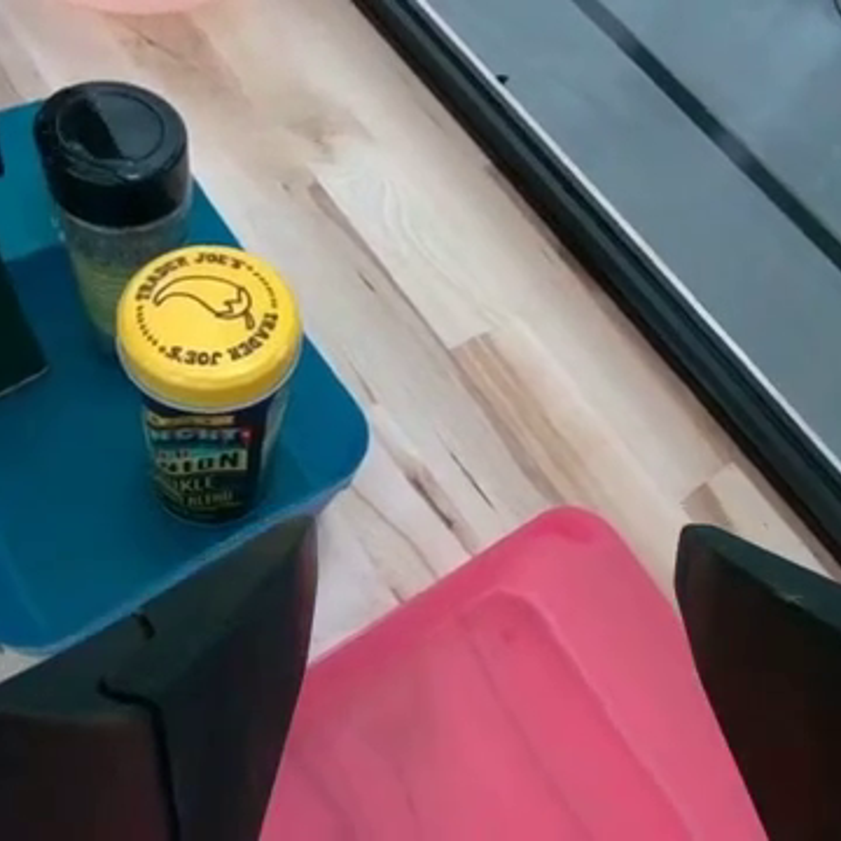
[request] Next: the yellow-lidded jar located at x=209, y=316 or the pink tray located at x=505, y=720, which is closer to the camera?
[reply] the yellow-lidded jar
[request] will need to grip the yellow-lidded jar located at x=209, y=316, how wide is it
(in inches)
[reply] approximately 1.5 in
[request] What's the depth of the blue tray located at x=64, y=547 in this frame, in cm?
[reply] approximately 27.7 cm
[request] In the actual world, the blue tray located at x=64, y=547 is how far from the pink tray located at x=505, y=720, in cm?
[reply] approximately 17.5 cm
